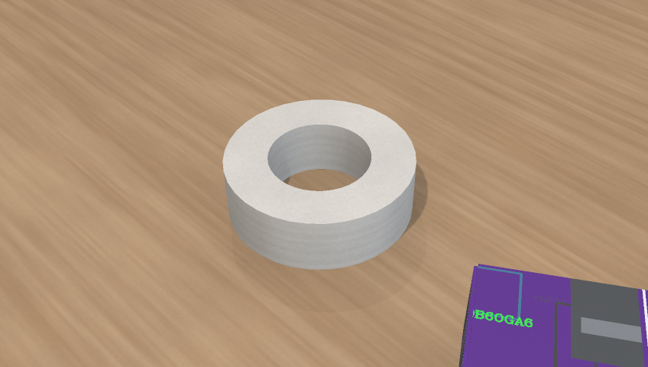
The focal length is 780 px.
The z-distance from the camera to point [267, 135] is 24.9 cm.
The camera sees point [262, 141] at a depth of 24.6 cm.
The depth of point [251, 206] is 22.4 cm.
